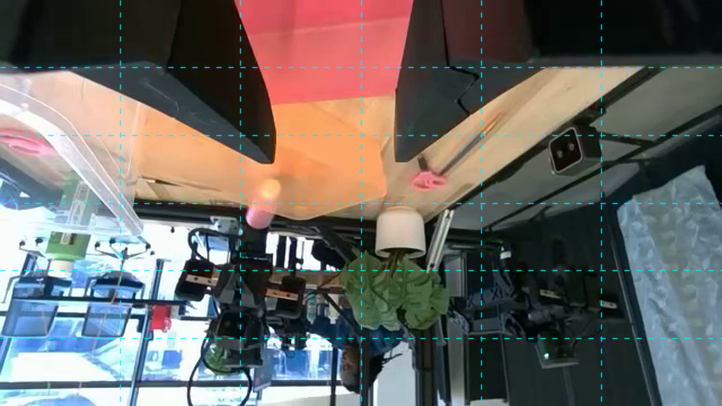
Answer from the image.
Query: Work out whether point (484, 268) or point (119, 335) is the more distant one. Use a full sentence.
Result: Comparing point (119, 335) and point (484, 268), the more distant object is point (119, 335).
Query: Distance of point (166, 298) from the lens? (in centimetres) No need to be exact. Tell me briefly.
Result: The camera is separated from point (166, 298) by 430 cm.
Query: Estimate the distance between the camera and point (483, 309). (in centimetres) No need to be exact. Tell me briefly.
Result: In camera coordinates, point (483, 309) has a depth of 86 cm.
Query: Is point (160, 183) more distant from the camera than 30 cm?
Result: Yes
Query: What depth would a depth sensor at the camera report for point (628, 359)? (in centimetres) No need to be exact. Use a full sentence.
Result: The distance between the camera and point (628, 359) comes out to 244 cm.
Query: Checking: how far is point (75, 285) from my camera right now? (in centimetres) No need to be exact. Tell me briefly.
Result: The range from the camera to point (75, 285) is 407 cm.
